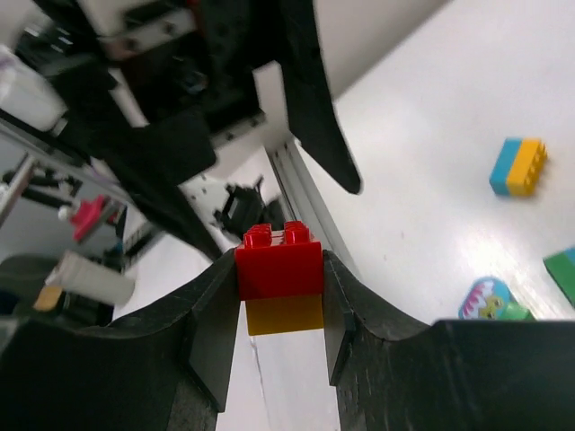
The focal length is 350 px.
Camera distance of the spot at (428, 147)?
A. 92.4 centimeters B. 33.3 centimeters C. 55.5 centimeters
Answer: C
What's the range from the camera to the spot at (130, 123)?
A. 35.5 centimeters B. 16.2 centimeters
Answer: B
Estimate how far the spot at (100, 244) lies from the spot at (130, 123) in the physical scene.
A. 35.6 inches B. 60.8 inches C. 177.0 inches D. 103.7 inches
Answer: D
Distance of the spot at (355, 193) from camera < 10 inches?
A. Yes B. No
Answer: A
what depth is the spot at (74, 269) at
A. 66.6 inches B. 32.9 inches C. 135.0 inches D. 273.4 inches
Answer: B
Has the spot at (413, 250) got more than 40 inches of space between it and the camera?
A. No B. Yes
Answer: A
